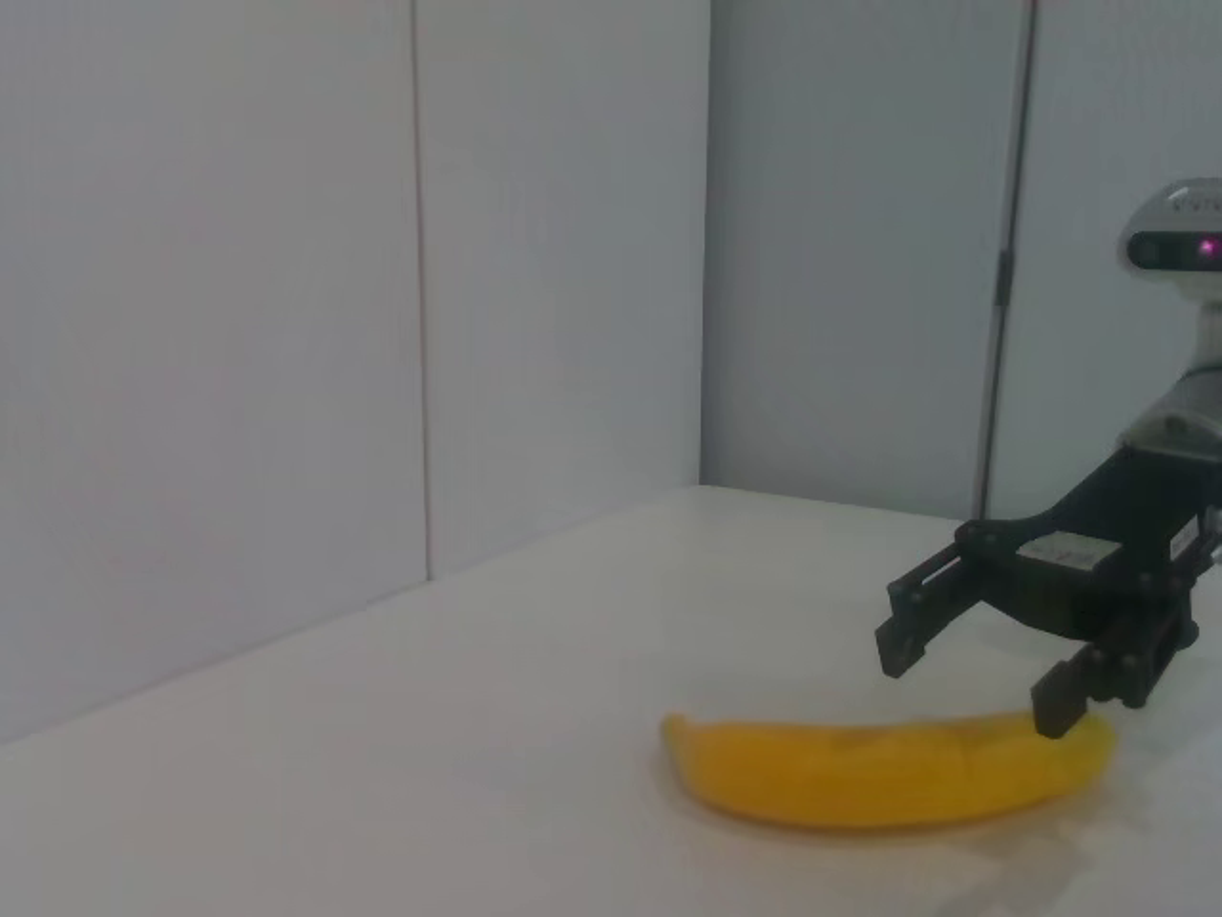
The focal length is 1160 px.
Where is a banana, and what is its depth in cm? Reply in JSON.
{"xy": [860, 774], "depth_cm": 43.5}
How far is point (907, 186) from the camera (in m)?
0.909
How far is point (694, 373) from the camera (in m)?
0.992
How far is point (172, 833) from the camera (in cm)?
43.0
